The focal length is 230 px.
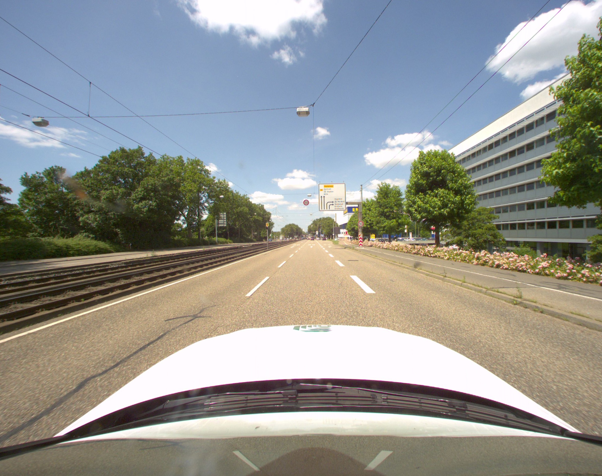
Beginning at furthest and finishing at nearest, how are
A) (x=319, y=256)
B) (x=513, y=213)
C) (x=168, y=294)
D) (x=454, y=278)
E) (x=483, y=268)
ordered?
1. (x=513, y=213)
2. (x=319, y=256)
3. (x=483, y=268)
4. (x=454, y=278)
5. (x=168, y=294)

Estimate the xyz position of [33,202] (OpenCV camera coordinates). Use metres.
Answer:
(-28.35, -3.72, 25.88)

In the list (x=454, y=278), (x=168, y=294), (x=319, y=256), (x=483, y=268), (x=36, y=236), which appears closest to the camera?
(x=168, y=294)

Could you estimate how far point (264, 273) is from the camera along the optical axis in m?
10.2

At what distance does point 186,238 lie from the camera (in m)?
45.5

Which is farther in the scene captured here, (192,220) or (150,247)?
(192,220)

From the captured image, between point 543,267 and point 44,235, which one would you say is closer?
point 543,267

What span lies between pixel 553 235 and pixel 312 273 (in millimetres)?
47149

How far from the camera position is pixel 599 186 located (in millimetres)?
6183

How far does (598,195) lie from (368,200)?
110 feet

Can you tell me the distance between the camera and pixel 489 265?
33.4 ft

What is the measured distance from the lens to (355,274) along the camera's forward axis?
9563 mm

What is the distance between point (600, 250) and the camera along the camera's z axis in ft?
52.5

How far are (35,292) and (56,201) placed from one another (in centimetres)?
2712

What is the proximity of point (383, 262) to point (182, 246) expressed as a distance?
37.2 m

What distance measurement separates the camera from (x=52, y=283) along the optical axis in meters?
9.88

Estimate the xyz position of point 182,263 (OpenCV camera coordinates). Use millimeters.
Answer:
(-7606, 1639, 15315)

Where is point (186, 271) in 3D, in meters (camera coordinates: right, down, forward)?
(-5.63, 1.64, 11.77)

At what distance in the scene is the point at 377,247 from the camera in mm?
29059

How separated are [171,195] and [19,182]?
547 inches

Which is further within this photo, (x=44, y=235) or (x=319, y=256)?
(x=44, y=235)

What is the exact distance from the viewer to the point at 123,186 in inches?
1282

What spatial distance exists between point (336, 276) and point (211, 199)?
40078mm
